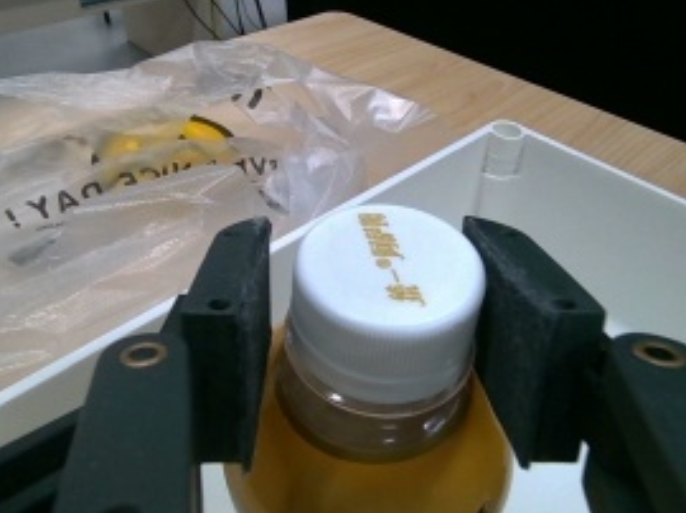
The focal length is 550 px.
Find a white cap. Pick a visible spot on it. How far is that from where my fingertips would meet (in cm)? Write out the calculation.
Where the fingertips would meet: pixel (355, 268), depth ≈ 11.4 cm
White cap: pixel (387, 361), depth ≈ 7.3 cm
Forward = object depth - fingertip depth = 7.3 - 11.4 = -4.1 cm
Right of the fingertips ≈ 0.1 cm
Down from the fingertips ≈ 1.0 cm
Straight-line distance = √(forward² + right² + down²) = √((-4.1)² + 0.1² + 1.0²) = 4.2 cm
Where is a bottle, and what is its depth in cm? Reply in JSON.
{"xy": [384, 460], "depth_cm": 8.0}
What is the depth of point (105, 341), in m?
0.181
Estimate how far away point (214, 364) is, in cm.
7.4
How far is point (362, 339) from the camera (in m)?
0.072
